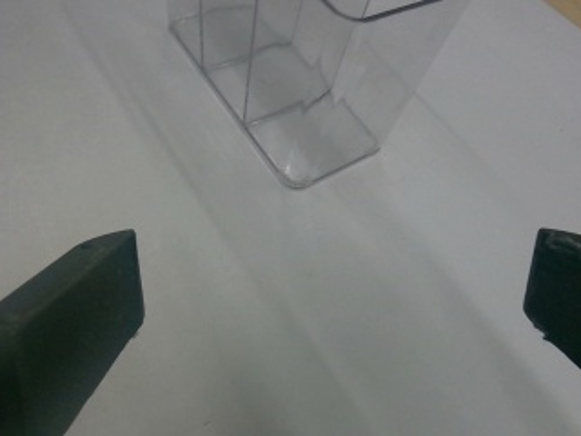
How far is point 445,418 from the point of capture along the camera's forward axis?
14.5cm

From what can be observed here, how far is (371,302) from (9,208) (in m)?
0.147

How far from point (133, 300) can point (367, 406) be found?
9.7cm

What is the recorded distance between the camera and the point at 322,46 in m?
0.122

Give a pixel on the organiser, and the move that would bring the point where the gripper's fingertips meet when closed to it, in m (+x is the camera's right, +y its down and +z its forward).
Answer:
(302, 82), offset (-0.006, -0.054, 0.026)

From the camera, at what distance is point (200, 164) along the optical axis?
17.9cm

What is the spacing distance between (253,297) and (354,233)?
54 millimetres

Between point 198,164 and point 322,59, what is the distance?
7.9 centimetres

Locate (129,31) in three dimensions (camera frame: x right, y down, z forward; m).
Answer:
(-0.086, -0.100, 0.212)

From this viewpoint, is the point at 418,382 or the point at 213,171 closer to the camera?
the point at 418,382

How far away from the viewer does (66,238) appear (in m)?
0.151

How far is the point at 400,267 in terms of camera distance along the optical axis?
0.172 meters

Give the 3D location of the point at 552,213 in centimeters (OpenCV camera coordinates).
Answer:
(13.7, -0.2, 20.3)

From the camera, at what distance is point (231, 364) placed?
14.1 centimetres

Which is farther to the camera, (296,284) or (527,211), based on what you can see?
(527,211)

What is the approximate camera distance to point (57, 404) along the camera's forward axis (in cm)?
6.4

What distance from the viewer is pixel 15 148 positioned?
16.6 cm
